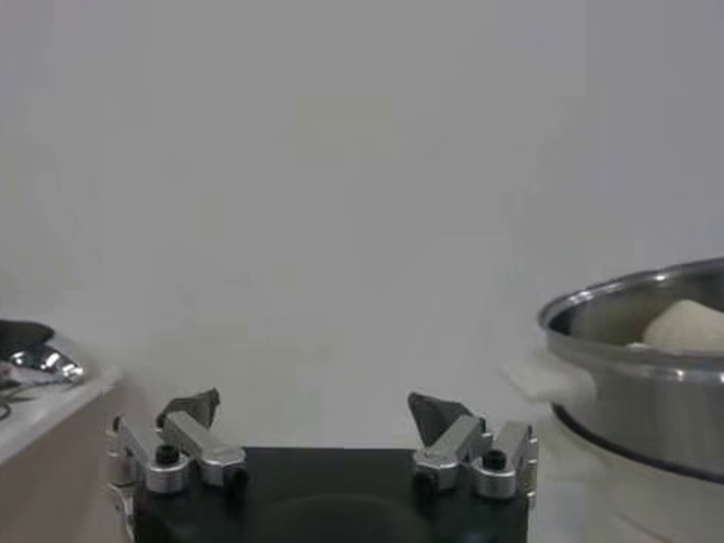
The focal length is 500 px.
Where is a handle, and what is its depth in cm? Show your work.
Position in the image: (548, 380)
Edges: (511, 362), (588, 400)
Apparent size = sqrt((588 - 511)^2 + (400 - 362)^2) = 86 px
Physical size ≈ 6.1 cm
Distance = focal length * physical size / apparent size = 500 * 6.1 / 86 = 35.5 cm
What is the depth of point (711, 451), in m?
0.27
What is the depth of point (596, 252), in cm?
63.2
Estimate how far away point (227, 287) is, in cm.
66.6
